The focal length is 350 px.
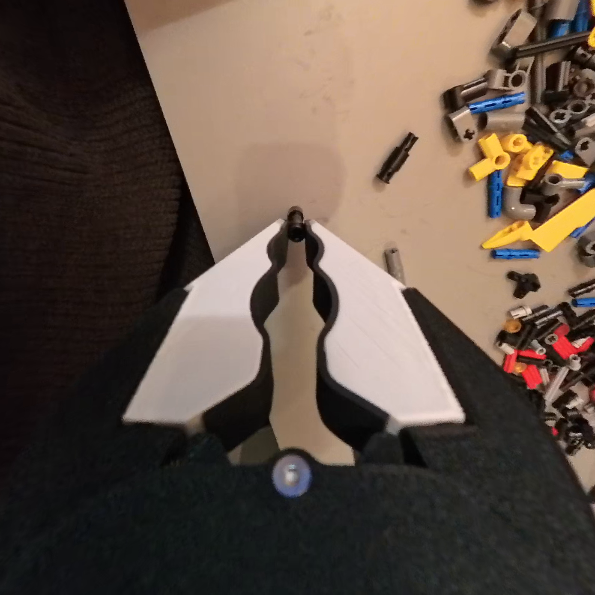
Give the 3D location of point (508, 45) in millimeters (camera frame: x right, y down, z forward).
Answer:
(84, -101, 125)

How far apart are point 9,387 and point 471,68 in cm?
21.6

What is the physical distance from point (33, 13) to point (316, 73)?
0.10 meters

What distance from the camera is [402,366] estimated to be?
0.08 meters

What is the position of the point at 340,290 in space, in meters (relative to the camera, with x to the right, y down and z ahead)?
(0.012, -0.003, 0.097)

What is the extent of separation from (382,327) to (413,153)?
0.11 meters

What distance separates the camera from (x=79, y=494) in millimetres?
58

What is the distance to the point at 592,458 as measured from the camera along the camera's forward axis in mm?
262

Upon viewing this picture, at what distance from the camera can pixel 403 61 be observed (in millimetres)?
134

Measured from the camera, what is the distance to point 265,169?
156mm

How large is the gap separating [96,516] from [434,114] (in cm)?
17.1

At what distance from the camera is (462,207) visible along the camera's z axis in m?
0.17

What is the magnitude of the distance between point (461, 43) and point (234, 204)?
121 mm

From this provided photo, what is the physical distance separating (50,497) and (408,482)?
0.179ft

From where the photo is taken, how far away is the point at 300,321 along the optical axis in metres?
0.20

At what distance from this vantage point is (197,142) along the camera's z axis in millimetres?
149

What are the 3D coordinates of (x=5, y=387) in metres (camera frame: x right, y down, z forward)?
(-0.099, 0.029, 0.123)

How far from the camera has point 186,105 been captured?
0.465 ft
